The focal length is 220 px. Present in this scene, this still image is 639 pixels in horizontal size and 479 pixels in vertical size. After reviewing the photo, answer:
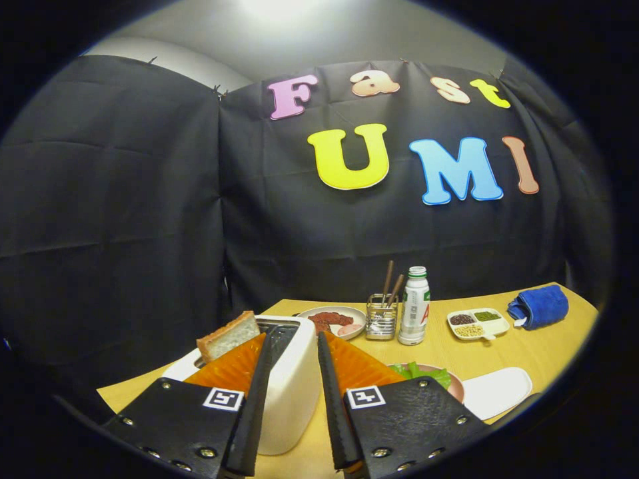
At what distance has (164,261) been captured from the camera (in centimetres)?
65.2

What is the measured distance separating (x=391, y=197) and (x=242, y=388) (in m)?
0.796

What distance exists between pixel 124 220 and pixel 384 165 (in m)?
0.965

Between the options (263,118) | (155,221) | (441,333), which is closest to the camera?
(441,333)

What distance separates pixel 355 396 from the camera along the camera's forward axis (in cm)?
6.0

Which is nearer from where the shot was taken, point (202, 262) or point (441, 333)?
point (441, 333)

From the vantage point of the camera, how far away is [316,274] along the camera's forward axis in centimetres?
83.4

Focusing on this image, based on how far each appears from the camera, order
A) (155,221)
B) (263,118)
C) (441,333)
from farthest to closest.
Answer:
1. (263,118)
2. (155,221)
3. (441,333)

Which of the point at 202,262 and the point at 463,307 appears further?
the point at 202,262

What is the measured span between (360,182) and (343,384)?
0.796 meters

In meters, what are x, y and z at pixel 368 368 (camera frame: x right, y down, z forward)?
(0.026, 0.073, 0.089)

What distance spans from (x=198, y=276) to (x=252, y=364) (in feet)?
2.769

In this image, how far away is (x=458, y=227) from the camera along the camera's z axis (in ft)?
2.278

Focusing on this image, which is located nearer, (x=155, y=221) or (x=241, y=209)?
(x=155, y=221)

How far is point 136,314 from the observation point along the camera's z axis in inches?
19.87

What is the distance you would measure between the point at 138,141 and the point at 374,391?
99.5cm

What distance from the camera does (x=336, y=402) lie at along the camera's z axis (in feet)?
0.202

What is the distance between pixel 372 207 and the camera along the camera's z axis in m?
0.780

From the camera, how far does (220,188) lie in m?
0.951

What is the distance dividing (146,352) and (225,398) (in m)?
0.824

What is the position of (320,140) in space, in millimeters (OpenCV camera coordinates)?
(16, -478, 831)

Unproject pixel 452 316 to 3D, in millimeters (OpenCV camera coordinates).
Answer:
(379, 237, 494)

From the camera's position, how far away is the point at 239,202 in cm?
92.6
